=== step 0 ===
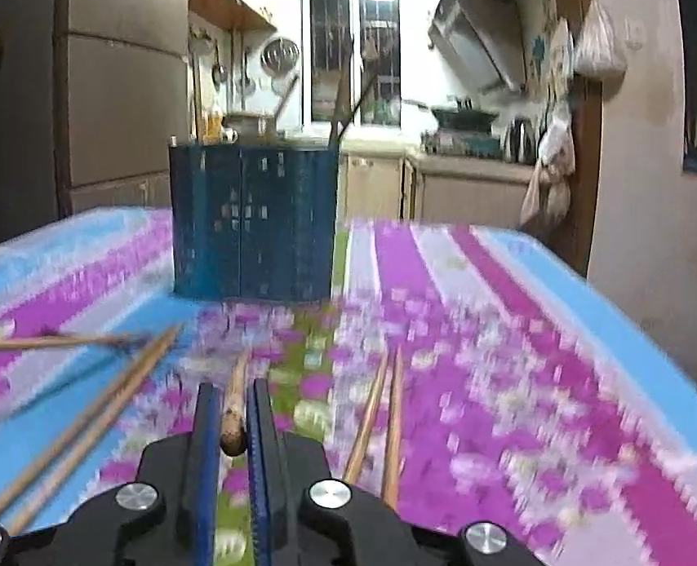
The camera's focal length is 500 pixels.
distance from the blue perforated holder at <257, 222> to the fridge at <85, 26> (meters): 0.846
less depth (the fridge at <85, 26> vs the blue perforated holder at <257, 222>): blue perforated holder
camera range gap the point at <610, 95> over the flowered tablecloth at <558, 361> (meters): 1.012
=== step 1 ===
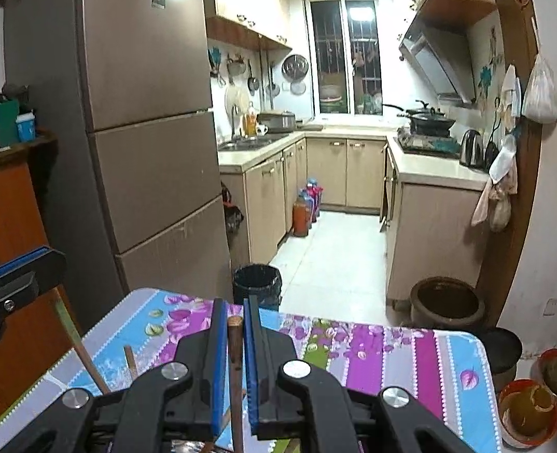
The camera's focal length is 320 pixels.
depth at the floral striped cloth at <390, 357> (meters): 0.495
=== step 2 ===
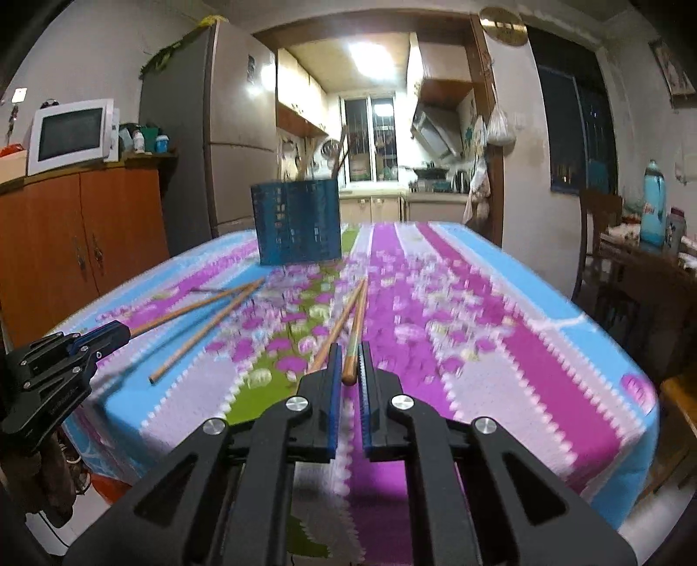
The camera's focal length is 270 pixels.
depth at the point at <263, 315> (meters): 0.269
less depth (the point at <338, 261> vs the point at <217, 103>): point at <338, 261>
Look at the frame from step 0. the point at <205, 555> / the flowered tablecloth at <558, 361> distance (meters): 0.351
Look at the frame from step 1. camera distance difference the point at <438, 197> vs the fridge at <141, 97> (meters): 0.575
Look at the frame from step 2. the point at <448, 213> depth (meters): 1.662
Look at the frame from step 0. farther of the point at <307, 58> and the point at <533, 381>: point at <307, 58>
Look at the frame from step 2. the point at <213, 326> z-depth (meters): 0.248
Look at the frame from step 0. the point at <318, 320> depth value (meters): 0.407
